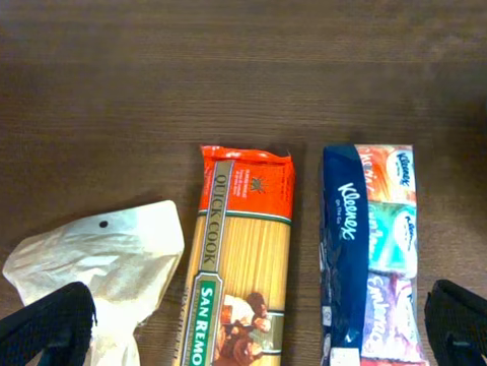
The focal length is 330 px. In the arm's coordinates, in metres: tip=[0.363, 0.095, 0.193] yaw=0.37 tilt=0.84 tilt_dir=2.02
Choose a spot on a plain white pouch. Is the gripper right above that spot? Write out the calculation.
Plain white pouch: pixel (97, 258)
Spot straight below the gripper: (286, 311)
Offset right in the image: about -0.160 m
Offset up in the image: about 0.040 m
Image right, in the arm's axes = (cos(yaw), sin(yaw)) = (cos(0.37), sin(0.37)) = (0.932, 0.362)
Image up, in the arm's axes = (-sin(yaw), cos(yaw)) = (-0.362, 0.932)
Move = offset right * image right + offset up * image up = -0.160 * (0.932, 0.362) + 0.040 * (-0.362, 0.932) = (-0.164, -0.021) m
New position = tip + move = (0.363, 0.095) + (-0.164, -0.021) = (0.199, 0.074) m
Length of the move = sqrt((-0.164)^2 + (-0.021)^2) = 0.165 m
Lined up (within 0.02 m)? 0.165 >= 0.02, so no
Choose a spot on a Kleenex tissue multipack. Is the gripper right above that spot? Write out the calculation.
Kleenex tissue multipack: pixel (370, 255)
Spot straight below the gripper: (286, 311)
Offset right in the image: about 0.061 m
Offset up in the image: about 0.036 m
Image right, in the arm's axes = (cos(yaw), sin(yaw)) = (cos(0.37), sin(0.37)) = (0.932, 0.362)
Image up, in the arm's axes = (-sin(yaw), cos(yaw)) = (-0.362, 0.932)
Move = offset right * image right + offset up * image up = 0.061 * (0.932, 0.362) + 0.036 * (-0.362, 0.932) = (0.044, 0.056) m
New position = tip + move = (0.363, 0.095) + (0.044, 0.056) = (0.407, 0.151) m
Length of the move = sqrt(0.044^2 + 0.056^2) = 0.071 m
Lined up (within 0.02 m)? 0.071 >= 0.02, so no
